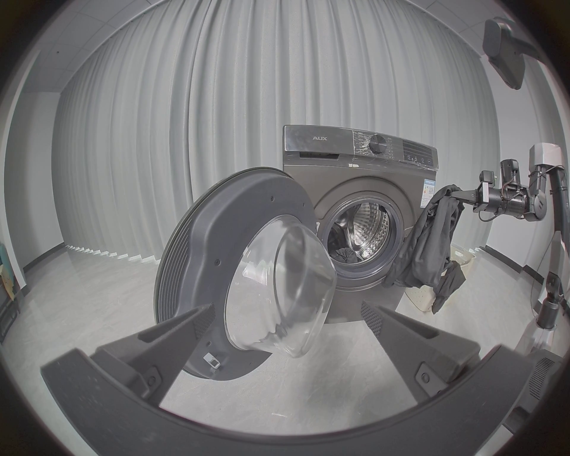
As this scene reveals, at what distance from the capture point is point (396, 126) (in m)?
0.80

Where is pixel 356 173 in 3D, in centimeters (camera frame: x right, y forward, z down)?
(22.8, 44.8, -17.0)

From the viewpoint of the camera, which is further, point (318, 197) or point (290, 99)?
point (290, 99)

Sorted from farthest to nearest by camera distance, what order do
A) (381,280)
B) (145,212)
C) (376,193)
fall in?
(145,212), (381,280), (376,193)

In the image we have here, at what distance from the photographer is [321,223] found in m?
0.52

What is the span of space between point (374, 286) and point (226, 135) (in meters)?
1.18

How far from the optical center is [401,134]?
0.88 m

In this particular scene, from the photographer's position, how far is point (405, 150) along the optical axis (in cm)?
40.7

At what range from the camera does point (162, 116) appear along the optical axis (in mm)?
754

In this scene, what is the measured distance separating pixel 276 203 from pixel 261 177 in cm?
5.4

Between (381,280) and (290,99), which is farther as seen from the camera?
(290,99)

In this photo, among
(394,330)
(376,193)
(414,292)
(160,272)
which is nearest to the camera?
(394,330)

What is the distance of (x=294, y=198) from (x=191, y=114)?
3.392 feet

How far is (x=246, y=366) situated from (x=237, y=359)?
0.05 metres

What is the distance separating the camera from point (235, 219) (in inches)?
7.26

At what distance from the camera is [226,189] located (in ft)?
0.60

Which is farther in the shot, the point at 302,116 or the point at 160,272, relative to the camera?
the point at 302,116

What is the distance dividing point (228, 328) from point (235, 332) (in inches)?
0.59

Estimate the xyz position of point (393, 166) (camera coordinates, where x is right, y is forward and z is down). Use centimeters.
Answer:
(36.3, 42.8, -20.4)

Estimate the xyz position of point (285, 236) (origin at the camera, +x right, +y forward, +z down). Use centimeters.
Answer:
(0.1, 26.9, 1.6)

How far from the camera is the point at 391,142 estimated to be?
0.41 metres

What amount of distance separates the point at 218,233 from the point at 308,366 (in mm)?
664

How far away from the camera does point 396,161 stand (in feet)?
1.37
